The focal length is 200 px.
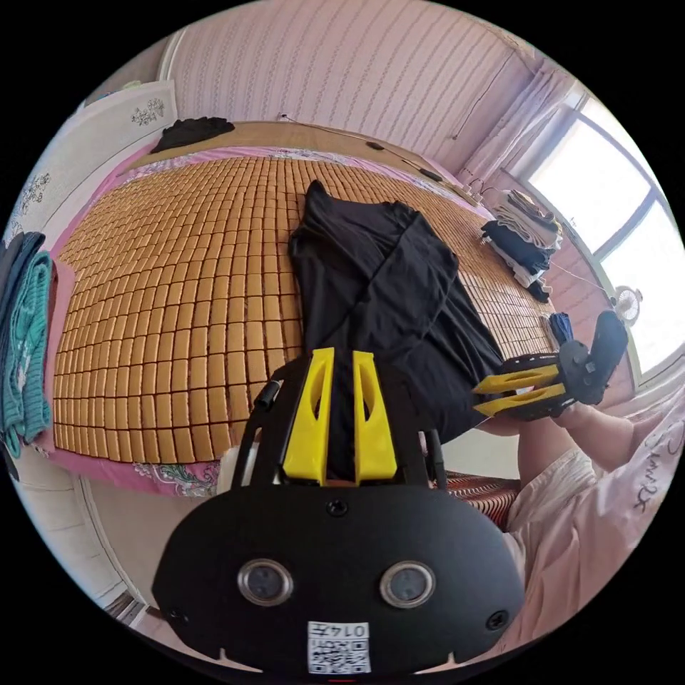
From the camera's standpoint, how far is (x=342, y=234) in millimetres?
388

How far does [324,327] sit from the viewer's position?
305mm

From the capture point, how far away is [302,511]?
0.044 m

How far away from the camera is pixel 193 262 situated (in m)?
0.284

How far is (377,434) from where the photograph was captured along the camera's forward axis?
0.237 ft

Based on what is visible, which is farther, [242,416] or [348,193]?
[348,193]

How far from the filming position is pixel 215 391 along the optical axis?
0.228m

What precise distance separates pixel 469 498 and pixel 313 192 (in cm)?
83.7

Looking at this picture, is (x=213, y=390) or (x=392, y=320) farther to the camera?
(x=392, y=320)

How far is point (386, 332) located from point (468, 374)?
0.646ft

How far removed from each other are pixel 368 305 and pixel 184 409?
12.93 inches

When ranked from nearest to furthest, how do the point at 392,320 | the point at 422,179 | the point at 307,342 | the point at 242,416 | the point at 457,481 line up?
1. the point at 242,416
2. the point at 307,342
3. the point at 392,320
4. the point at 457,481
5. the point at 422,179

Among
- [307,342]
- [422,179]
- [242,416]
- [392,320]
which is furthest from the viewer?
[422,179]

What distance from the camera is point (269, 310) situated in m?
0.297

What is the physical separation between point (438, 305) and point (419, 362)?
0.513 ft

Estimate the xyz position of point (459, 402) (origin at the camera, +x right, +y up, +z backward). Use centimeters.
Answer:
(21.6, -10.1, -33.6)

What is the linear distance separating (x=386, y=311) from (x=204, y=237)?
40.1 cm

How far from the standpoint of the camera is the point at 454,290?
44.9 centimetres

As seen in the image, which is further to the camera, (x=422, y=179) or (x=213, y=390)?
(x=422, y=179)

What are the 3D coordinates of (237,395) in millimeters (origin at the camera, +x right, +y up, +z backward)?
(-139, -61, -235)

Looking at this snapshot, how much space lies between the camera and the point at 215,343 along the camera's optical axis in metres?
0.252

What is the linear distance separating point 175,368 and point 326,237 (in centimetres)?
34.6

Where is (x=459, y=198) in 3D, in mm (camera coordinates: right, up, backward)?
(771, 1004, -988)
